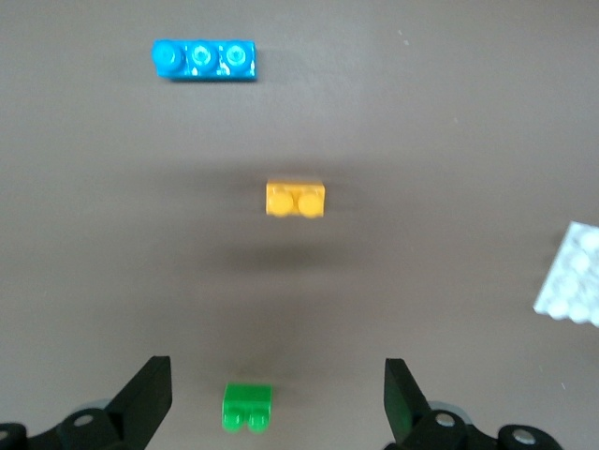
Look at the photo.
Query: Were the photo printed and hung upside down on a wall, which of the block seen at <180, 60> or the green brick seen at <246, 402> would be seen nearer the ceiling?
Result: The green brick
Query: The block seen at <180, 60> would end up on which side, right or left, if the picture were turned through 360°?
Result: Left
Query: As seen from the camera, a string stretched from the green brick seen at <246, 402> to the gripper would run in which direction, left or right?
Result: Right
